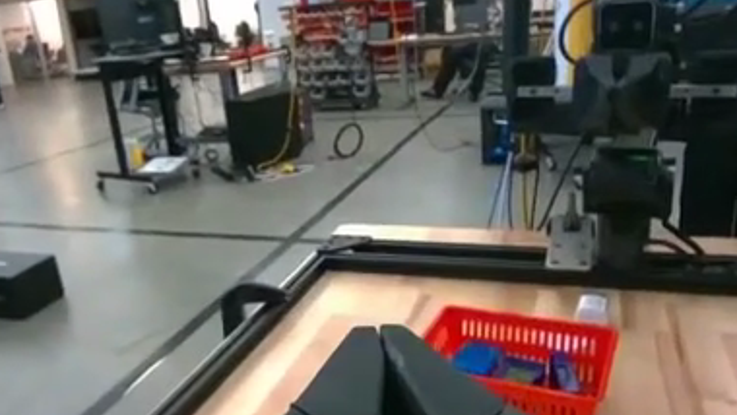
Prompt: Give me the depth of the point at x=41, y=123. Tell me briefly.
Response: The point at x=41, y=123 appears at a camera distance of 230.3 inches.

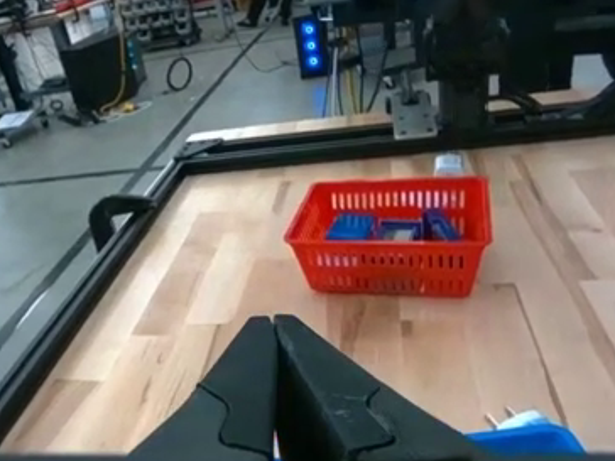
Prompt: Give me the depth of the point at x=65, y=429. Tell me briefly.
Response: The point at x=65, y=429 appears at a camera distance of 14.1 inches.

